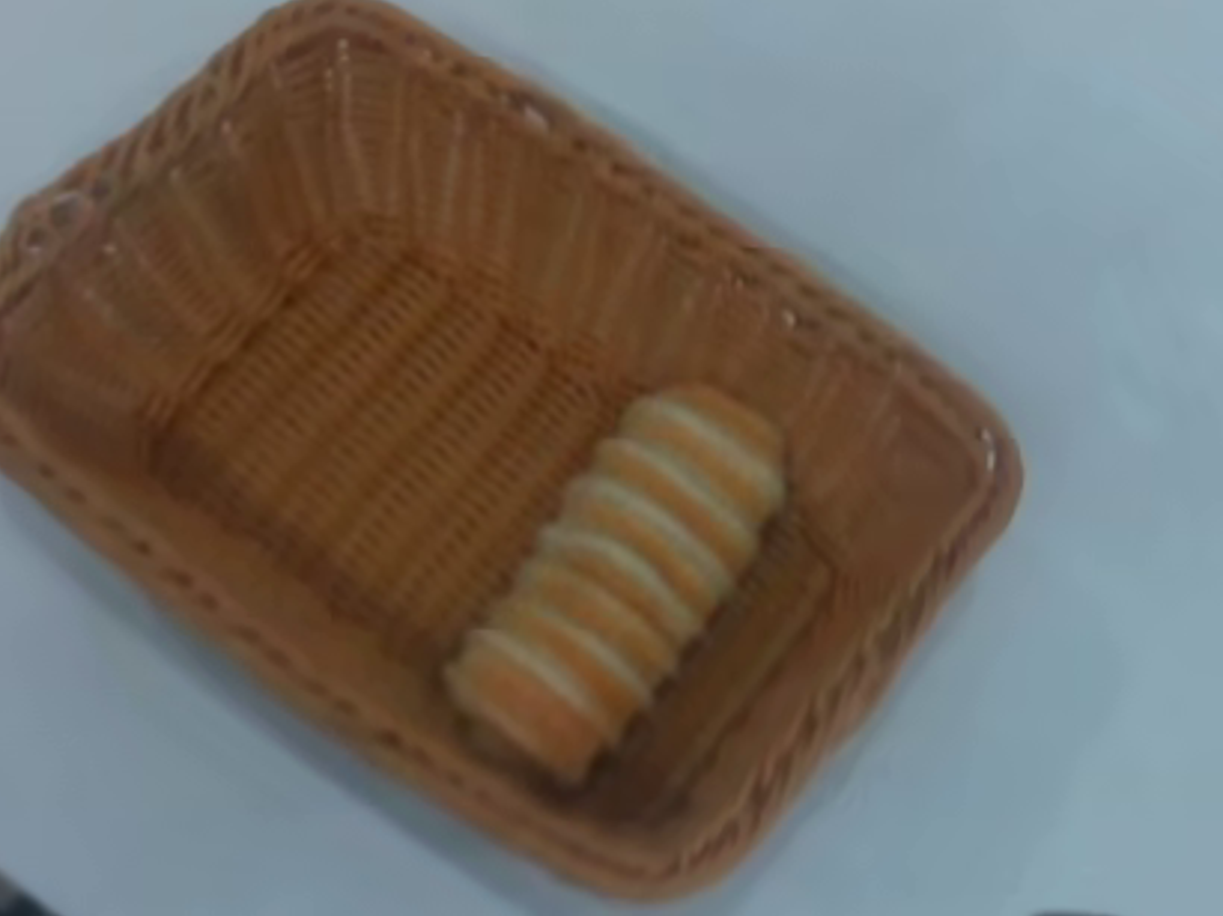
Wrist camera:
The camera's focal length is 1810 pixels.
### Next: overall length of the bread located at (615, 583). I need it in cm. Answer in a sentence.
It's about 14.1 centimetres long.

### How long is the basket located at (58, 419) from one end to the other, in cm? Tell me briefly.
Estimated 30.2 centimetres.

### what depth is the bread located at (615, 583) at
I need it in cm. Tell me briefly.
About 56.5 centimetres from the camera.

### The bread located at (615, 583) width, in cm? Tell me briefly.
Just about 6.1 centimetres.

